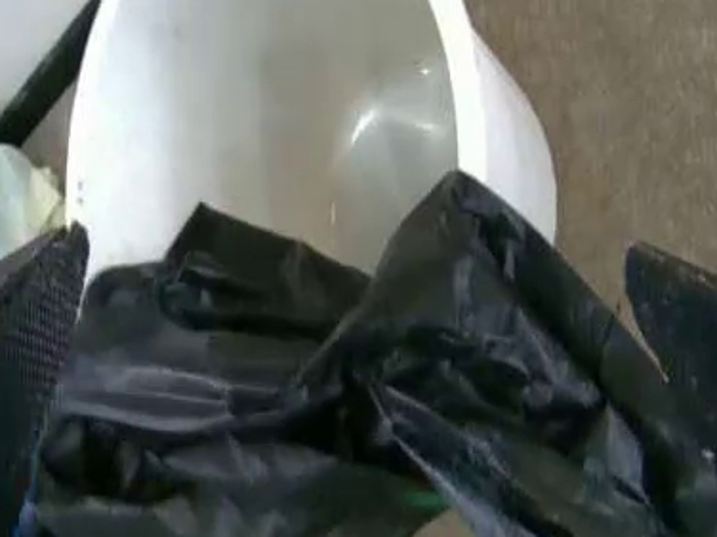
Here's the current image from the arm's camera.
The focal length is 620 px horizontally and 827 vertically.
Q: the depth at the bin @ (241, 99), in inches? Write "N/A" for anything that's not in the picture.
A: 17.4 in
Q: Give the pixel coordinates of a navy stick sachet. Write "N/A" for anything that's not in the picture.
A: N/A
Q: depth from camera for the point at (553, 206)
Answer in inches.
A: 18.6 in
